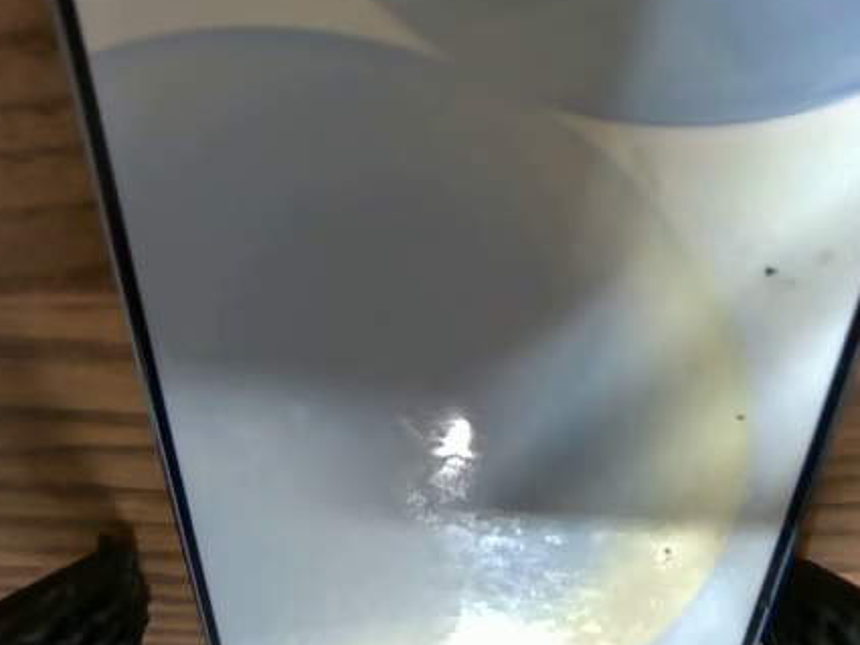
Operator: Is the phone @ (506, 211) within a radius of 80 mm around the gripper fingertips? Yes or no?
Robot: yes
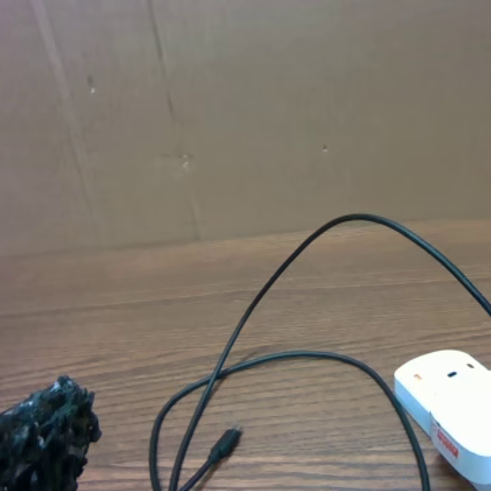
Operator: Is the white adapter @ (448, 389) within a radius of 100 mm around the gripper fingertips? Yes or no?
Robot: no
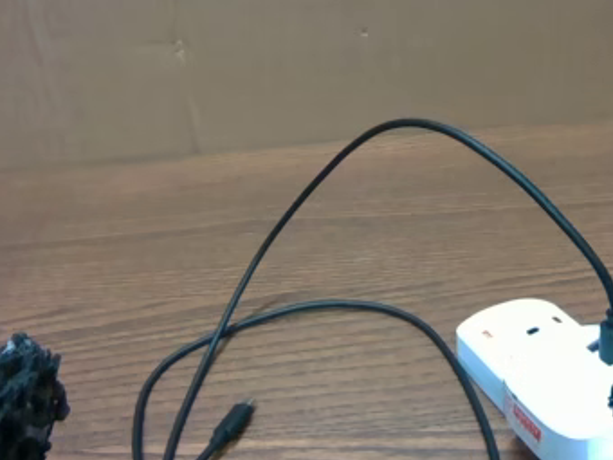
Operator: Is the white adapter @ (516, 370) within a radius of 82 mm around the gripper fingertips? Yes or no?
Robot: no
